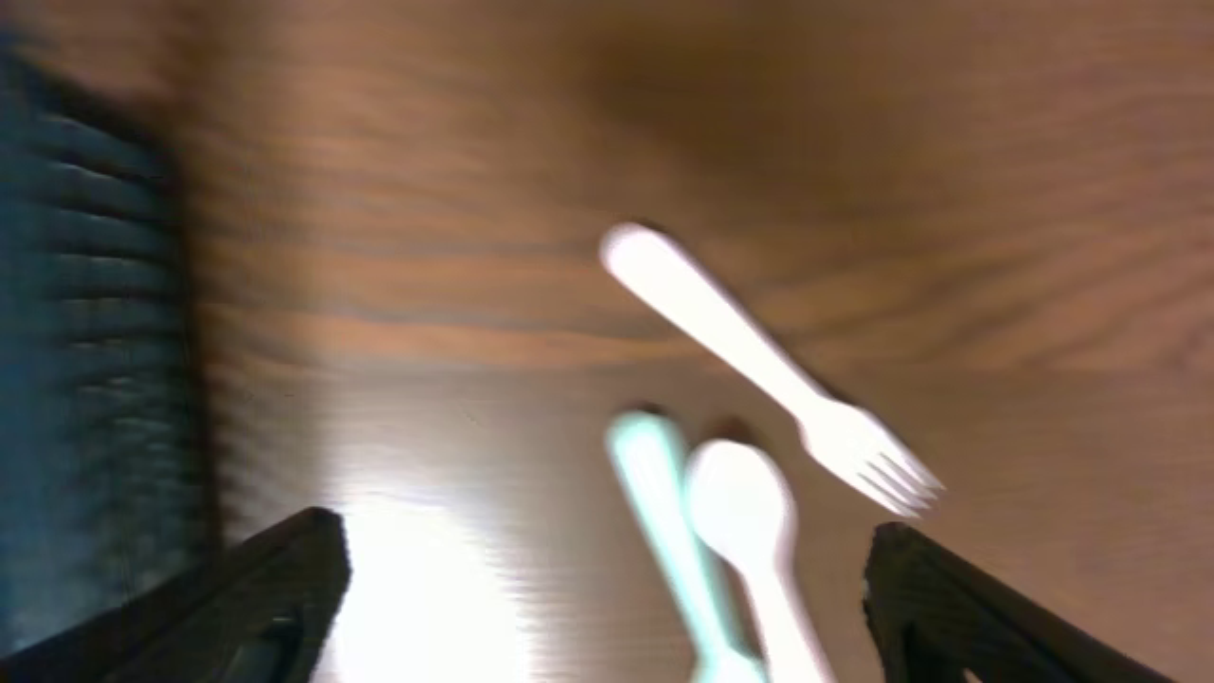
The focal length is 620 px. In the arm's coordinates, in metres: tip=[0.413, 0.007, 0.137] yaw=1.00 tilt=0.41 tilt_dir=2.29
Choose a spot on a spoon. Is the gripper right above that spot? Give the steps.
Spoon: at (740, 499)
Spot straight below the gripper: (557, 414)
Offset right in the image ≈ 0.074 m
Offset up in the image ≈ -0.034 m
Image right, in the arm's axes = (cos(yaw), sin(yaw)) = (cos(1.00), sin(1.00)) = (0.540, 0.841)
Image up, in the arm's axes = (-sin(yaw), cos(yaw)) = (-0.841, 0.540)
Move = offset right × image right + offset up × image up = 0.074 × (0.540, 0.841) + (-0.034) × (-0.841, 0.540) = (0.069, 0.044) m
Target = tip + move = (0.413, 0.007) + (0.069, 0.044) = (0.482, 0.051) m
Length of the move = √(0.069² + 0.044²) = 0.082 m
Lined up (within 0.02 m)? 0.082 ≥ 0.02, so no
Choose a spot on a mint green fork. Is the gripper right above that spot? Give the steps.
Mint green fork: at (647, 448)
Spot straight below the gripper: (557, 414)
Offset right in the image ≈ 0.036 m
Offset up in the image ≈ -0.014 m
Image right, in the arm's axes = (cos(yaw), sin(yaw)) = (cos(1.00), sin(1.00)) = (0.540, 0.841)
Image up, in the arm's axes = (-sin(yaw), cos(yaw)) = (-0.841, 0.540)
Move = offset right × image right + offset up × image up = 0.036 × (0.540, 0.841) + (-0.014) × (-0.841, 0.540) = (0.031, 0.023) m
Target = tip + move = (0.413, 0.007) + (0.031, 0.023) = (0.444, 0.030) m
Length of the move = √(0.031² + 0.023²) = 0.039 m
Lined up (within 0.02 m)? 0.039 ≥ 0.02, so no
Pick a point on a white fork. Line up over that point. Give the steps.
White fork: at (848, 443)
Spot straight below the gripper: (557, 414)
Offset right in the image ≈ 0.121 m
Offset up in the image ≈ -0.013 m
Image right, in the arm's axes = (cos(yaw), sin(yaw)) = (cos(1.00), sin(1.00)) = (0.540, 0.841)
Image up, in the arm's axes = (-sin(yaw), cos(yaw)) = (-0.841, 0.540)
Move = offset right × image right + offset up × image up = 0.121 × (0.540, 0.841) + (-0.013) × (-0.841, 0.540) = (0.076, 0.095) m
Target = tip + move = (0.413, 0.007) + (0.076, 0.095) = (0.489, 0.102) m
Length of the move = √(0.076² + 0.095²) = 0.122 m
Already lined up (within 0.02 m)? 0.122 ≥ 0.02, so no
